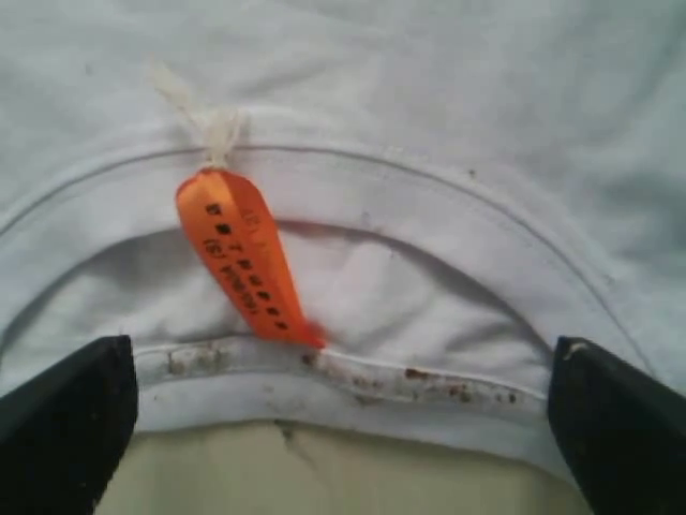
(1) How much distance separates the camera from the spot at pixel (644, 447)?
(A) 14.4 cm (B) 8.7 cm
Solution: B
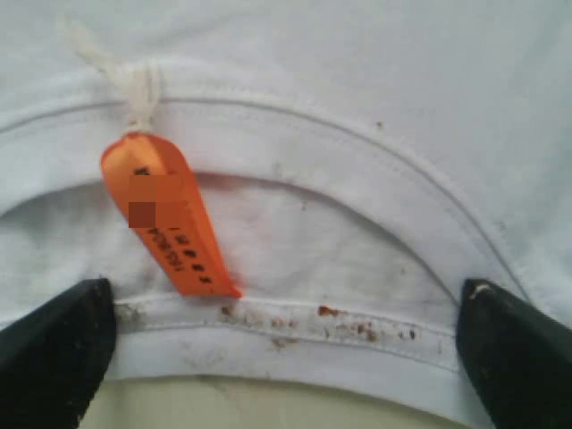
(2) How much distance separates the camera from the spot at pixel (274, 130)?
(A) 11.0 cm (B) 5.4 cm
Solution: A
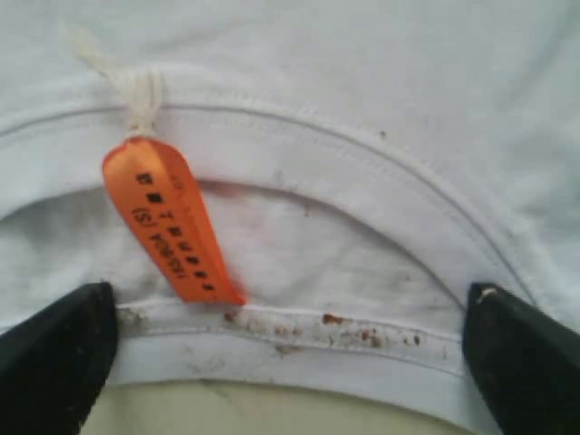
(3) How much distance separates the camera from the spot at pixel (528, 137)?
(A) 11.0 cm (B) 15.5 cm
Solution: A
